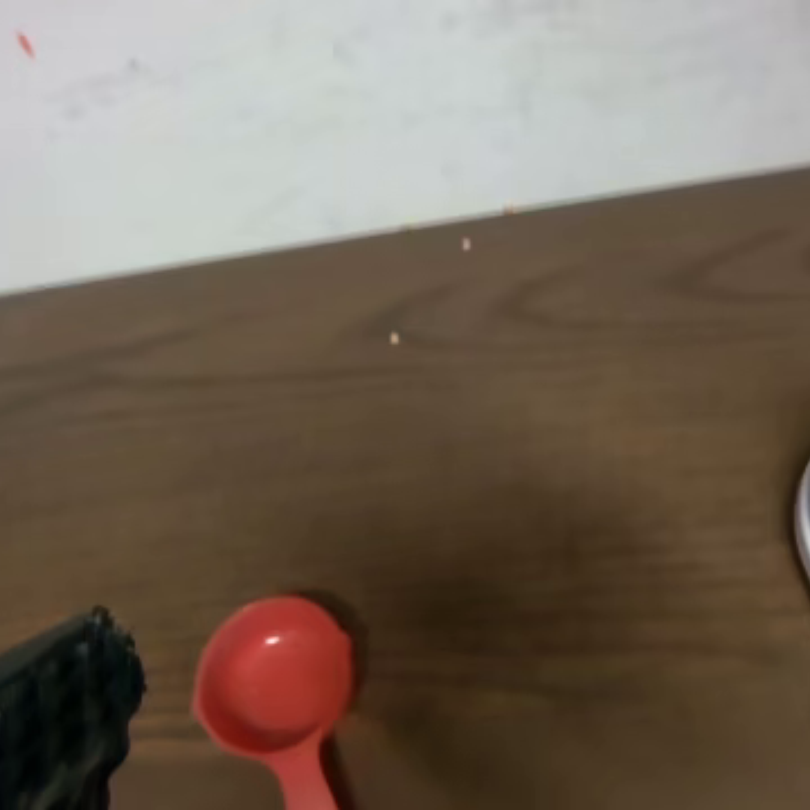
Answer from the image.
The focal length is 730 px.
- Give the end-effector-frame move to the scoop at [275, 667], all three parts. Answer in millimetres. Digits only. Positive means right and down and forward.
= [-90, 171, 165]
